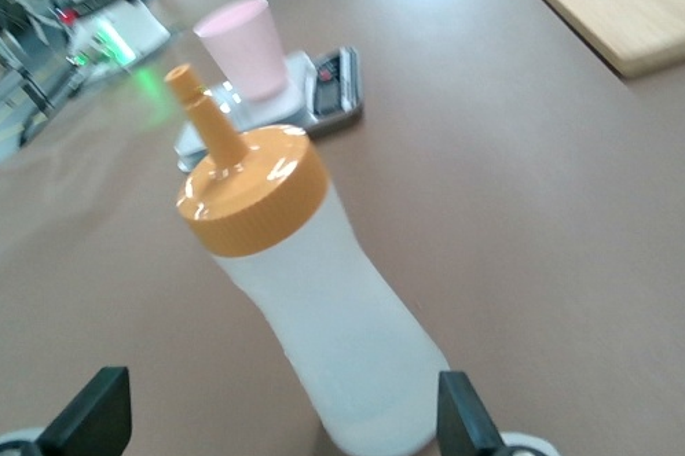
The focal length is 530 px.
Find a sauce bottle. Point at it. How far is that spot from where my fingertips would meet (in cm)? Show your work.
Where the fingertips would meet: pixel (288, 381), depth ≈ 16.4 cm
Sauce bottle: pixel (300, 293), depth ≈ 19.0 cm
Forward = object depth − fingertip depth = 19.0 − 16.4 = 2.6 cm
Right of the fingertips ≈ 0.2 cm
Down from the fingertips ≈ -2.2 cm
Distance = √(forward² + right² + down²) = √(2.6² + 0.2² + (-2.2)²) = 3.4 cm
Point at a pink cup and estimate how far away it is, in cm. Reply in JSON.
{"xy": [241, 41], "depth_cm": 50.8}
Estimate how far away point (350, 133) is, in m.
0.496
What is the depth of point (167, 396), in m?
0.337
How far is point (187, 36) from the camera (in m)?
1.060
